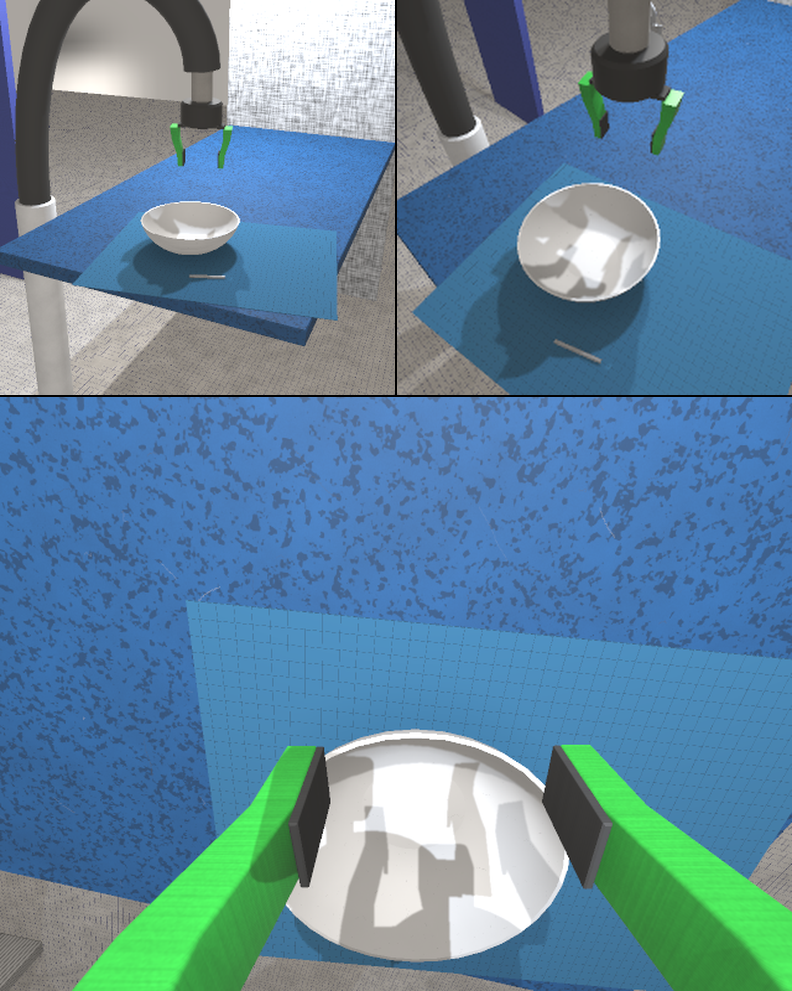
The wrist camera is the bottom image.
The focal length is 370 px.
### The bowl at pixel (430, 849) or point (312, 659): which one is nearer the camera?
point (312, 659)

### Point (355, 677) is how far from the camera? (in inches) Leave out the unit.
9.7

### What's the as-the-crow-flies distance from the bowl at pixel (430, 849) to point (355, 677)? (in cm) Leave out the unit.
15.5

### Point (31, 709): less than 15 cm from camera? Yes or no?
no

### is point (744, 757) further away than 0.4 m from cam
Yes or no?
no

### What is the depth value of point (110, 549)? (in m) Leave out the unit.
0.220

